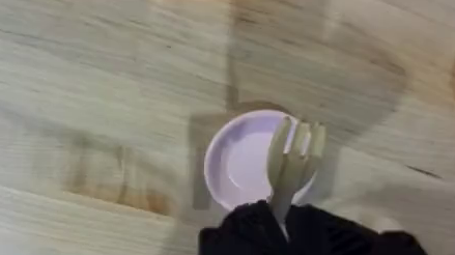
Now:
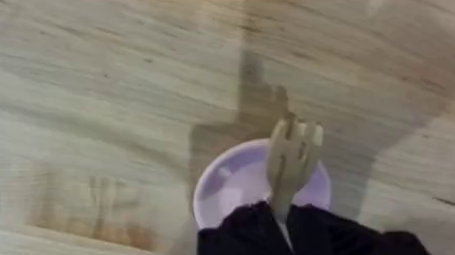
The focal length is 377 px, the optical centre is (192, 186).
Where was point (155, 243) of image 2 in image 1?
[170, 207]
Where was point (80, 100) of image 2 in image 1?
[113, 79]
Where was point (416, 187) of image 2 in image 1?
[390, 156]
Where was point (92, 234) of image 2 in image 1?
[117, 200]
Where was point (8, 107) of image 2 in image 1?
[55, 85]
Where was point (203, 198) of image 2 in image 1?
[211, 166]
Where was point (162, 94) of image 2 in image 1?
[178, 74]
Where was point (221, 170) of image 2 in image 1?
[225, 140]
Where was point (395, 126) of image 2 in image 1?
[368, 102]
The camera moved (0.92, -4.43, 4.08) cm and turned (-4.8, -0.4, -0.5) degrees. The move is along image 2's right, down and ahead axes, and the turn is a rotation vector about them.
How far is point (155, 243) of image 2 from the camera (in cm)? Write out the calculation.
Match in image 1: (170, 207)
Lens distortion: small
Corrected for the turn = (170, 207) rotated by (4.8, 0.4, 0.5) degrees = (173, 175)
Disparity in y = 175 - 243 = -68 px
Pixels from centre = 175 - 186 = -11 px
Depth = (focal length * move down - pixels from centre * move ahead) / disparity = (377 * (-4.43) - (-11) * 4.08) / (-68) = (-1670.11 - (-44.88)) / (-68) = -1625.23 / (-68) = 23.9 cm
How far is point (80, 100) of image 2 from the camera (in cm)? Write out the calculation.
Match in image 1: (113, 79)
Lens distortion: small
Corrected for the turn = (113, 79) rotated by (4.8, 0.4, 0.5) degrees = (115, 43)
Disparity in y = 43 - 100 = -57 px
Pixels from centre = 43 - 186 = -143 px
Depth = (focal length * move down - pixels from centre * move ahead) / disparity = (377 * (-4.43) - (-143) * 4.08) / (-57) = (-1670.11 - (-583.44)) / (-57) = -1086.67 / (-57) = 19.1 cm
